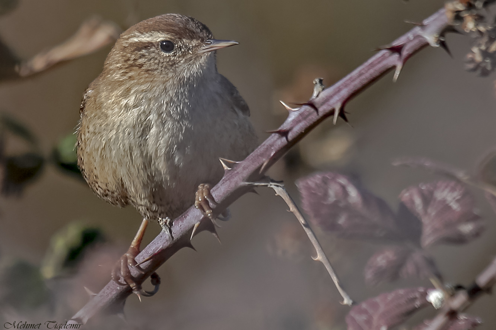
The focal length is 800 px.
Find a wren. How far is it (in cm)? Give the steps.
Location: (159, 123)
Edges: (130, 286), (182, 16)
Apparent span = √((182 - 130)² + (286 - 16)²) = 275 px
Physical span ≈ 8.2 cm
Depth = focal length · physical span / apparent span = 800 · 8.2 / 275 = 23.9 cm
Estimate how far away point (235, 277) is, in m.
0.210
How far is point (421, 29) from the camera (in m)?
0.146
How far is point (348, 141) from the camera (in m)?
0.215
